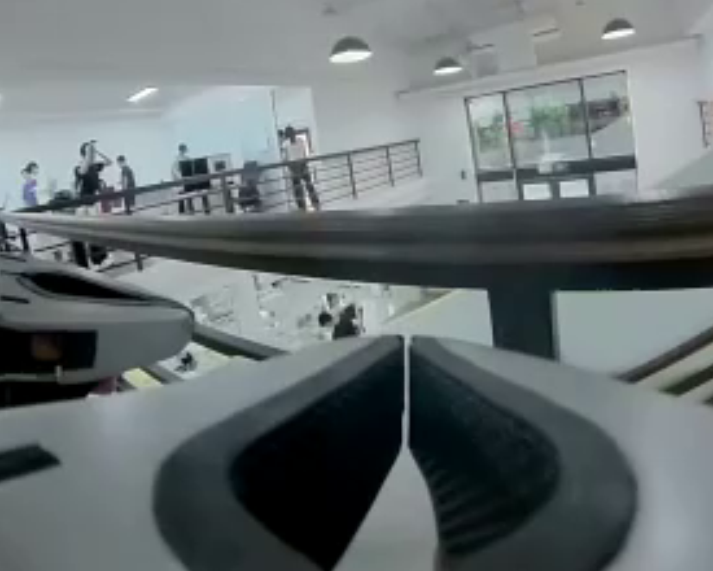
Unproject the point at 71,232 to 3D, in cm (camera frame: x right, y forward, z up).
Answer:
(-91.8, 115.0, 11.0)

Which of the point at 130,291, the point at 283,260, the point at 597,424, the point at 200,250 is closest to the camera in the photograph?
the point at 597,424

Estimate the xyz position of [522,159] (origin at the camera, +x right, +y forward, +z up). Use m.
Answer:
(2.494, 5.298, 1.786)

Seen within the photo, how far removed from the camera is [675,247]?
0.241 m

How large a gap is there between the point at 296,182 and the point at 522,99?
3583 mm

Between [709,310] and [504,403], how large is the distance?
2118 millimetres

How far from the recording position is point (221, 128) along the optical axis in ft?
16.509

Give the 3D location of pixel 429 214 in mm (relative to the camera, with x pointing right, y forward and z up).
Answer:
(70, 370, 67)

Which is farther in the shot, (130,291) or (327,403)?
(130,291)

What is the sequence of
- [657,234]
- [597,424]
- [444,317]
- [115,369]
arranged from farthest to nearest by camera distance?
[444,317] → [657,234] → [115,369] → [597,424]

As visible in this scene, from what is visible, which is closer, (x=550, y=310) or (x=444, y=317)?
(x=550, y=310)

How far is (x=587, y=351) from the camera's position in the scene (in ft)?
6.087

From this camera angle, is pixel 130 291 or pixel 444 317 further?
pixel 444 317

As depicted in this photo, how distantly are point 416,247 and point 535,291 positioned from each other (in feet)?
0.392

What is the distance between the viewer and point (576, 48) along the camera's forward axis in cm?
429.0

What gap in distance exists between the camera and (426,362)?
10.4cm

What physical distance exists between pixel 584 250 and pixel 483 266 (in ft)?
0.299

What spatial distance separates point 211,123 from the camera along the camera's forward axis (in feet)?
16.416

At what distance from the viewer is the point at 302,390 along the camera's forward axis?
0.087 m

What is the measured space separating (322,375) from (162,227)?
0.709 m

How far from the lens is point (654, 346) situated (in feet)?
5.434

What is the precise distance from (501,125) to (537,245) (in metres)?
5.794

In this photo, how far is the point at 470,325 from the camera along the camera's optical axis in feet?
6.991
